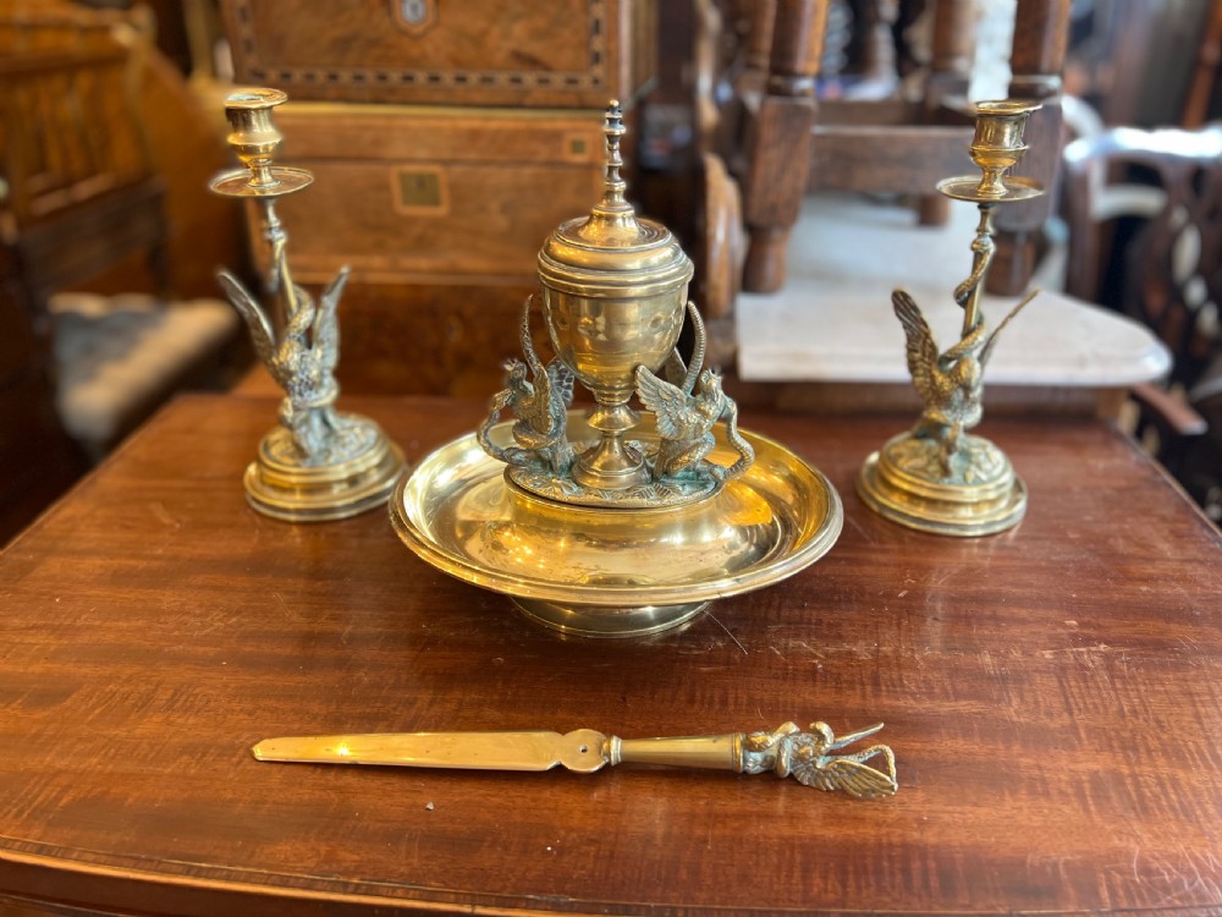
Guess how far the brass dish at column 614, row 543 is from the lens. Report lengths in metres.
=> About 0.692 metres.
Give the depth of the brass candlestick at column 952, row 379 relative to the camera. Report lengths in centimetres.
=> It's about 77.4 centimetres away.
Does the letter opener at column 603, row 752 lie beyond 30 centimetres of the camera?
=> Yes
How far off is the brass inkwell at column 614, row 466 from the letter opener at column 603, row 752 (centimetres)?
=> I get 15.5 centimetres.
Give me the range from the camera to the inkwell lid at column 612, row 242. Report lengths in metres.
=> About 0.659 metres from the camera.
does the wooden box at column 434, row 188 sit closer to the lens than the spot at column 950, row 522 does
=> No
